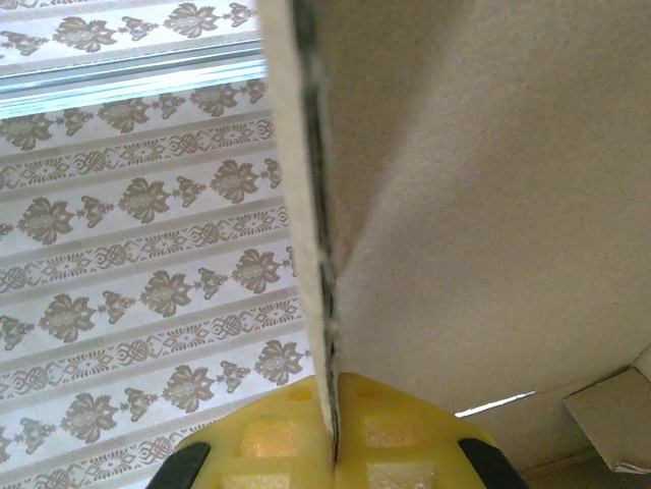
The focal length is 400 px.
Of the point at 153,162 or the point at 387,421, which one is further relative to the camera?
the point at 153,162

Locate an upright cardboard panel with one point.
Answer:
(477, 204)

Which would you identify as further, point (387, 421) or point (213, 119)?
point (213, 119)

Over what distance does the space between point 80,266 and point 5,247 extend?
0.334 ft

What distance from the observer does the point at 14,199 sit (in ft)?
1.823

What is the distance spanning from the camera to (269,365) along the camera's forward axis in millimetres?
593

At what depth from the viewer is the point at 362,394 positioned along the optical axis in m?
0.080

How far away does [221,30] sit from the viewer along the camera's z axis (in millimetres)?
559

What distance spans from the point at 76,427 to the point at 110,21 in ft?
1.763

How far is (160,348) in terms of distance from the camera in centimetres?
57.0

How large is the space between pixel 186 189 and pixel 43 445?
0.400 metres

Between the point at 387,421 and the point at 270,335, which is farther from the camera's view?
the point at 270,335

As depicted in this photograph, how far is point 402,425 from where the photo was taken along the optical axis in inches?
2.80

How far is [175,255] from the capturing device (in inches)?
23.08

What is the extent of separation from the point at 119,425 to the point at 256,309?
247 millimetres

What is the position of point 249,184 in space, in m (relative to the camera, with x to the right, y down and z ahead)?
(-0.122, -0.091, 0.614)

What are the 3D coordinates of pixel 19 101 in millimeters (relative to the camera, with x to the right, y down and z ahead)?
(-432, -200, 550)

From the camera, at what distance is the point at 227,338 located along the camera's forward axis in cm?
58.7
